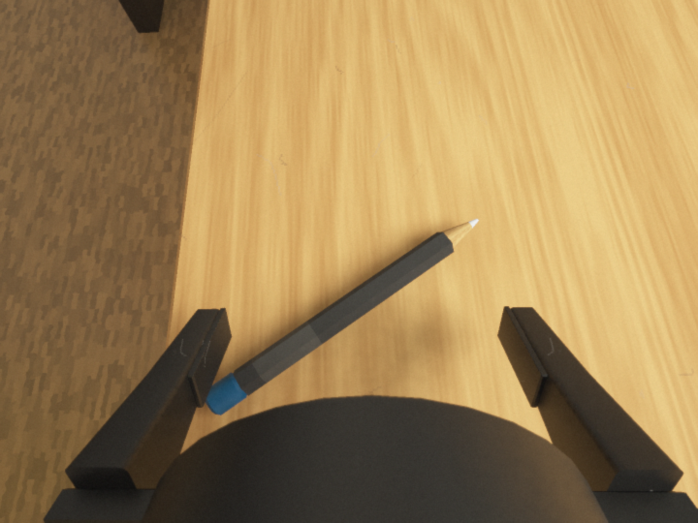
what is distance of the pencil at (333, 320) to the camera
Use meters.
The camera is 0.123 meters from the pencil at (333, 320).
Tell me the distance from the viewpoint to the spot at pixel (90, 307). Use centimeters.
93.8 centimeters, roughly.
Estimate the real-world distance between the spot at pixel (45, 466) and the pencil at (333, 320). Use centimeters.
That's roughly 102.8 centimeters.
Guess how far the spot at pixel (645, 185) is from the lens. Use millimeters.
Its depth is about 145 millimeters.
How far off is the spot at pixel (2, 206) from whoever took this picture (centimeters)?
About 104.3 centimeters.
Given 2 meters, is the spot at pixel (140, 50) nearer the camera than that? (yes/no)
Yes
